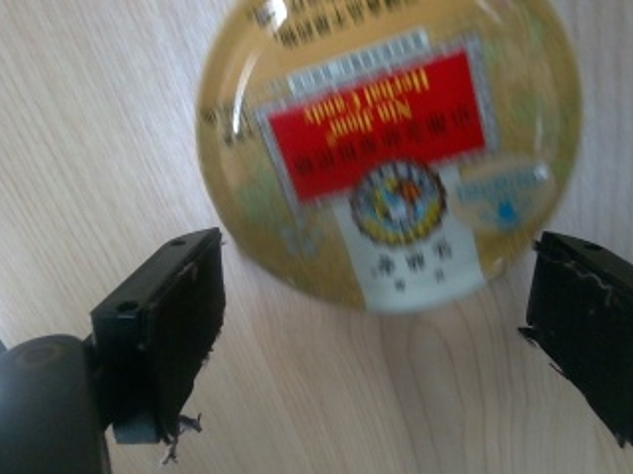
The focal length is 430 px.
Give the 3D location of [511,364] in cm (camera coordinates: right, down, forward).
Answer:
(5.9, 3.8, 12.6)

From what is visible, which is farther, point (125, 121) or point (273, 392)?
point (273, 392)

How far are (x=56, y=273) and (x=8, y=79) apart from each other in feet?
0.17

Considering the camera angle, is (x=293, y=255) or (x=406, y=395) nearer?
(x=293, y=255)

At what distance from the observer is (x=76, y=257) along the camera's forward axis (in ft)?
0.41

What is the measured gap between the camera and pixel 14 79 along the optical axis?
106 millimetres

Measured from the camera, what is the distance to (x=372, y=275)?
0.10 m

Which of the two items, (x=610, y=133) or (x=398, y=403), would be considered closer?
(x=610, y=133)

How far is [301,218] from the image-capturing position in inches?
3.78

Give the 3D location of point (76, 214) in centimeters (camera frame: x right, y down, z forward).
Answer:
(-6.5, -0.6, 11.9)

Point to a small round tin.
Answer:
[386, 149]

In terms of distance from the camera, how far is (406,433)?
5.55 inches

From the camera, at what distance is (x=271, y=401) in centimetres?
14.0

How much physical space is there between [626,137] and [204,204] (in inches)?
4.13

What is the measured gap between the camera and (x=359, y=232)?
0.10 m

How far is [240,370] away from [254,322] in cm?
1.9

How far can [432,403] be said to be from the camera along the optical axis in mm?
135

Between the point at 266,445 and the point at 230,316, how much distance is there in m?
0.05
